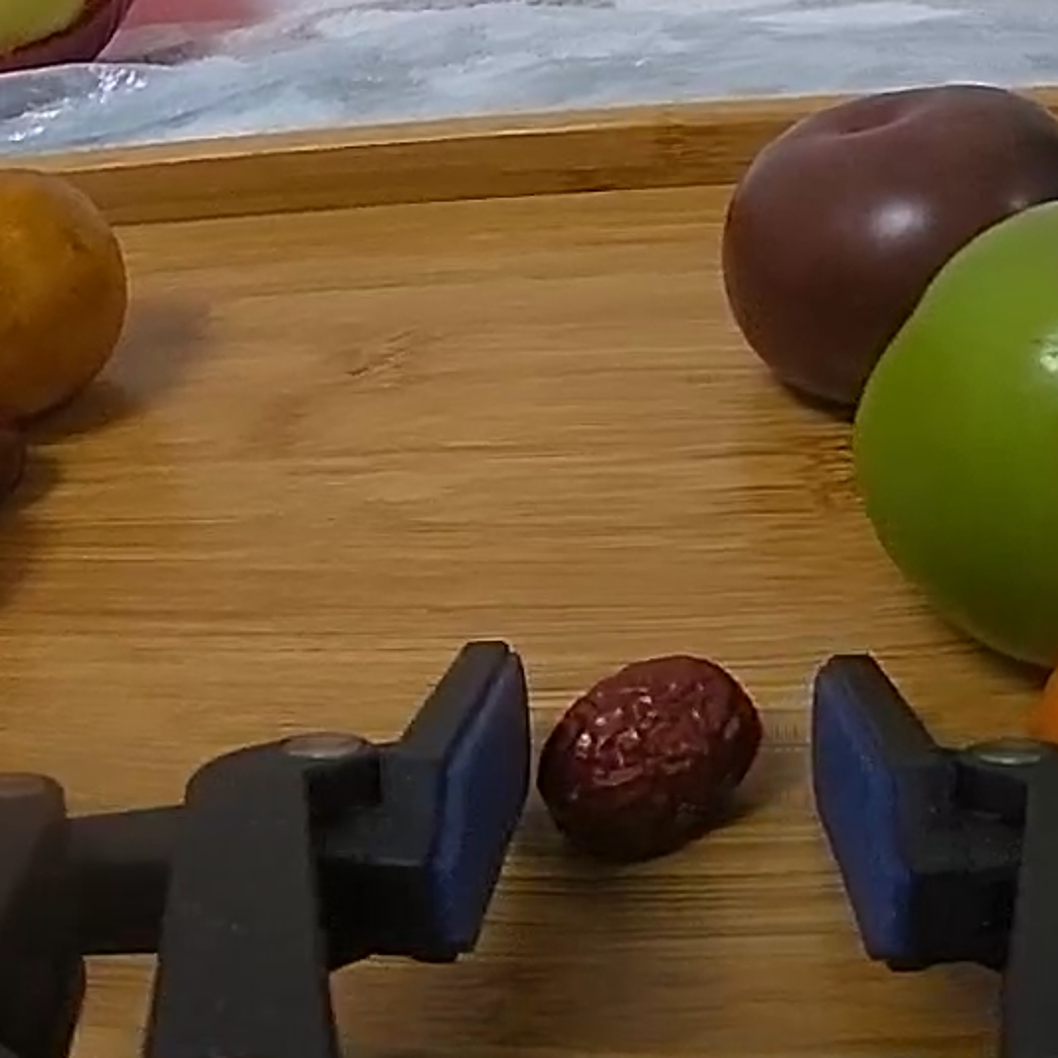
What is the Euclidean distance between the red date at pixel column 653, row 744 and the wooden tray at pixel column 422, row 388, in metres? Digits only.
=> 0.119
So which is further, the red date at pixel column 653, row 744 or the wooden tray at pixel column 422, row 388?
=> wooden tray
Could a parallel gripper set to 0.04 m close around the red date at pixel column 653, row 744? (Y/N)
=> Y
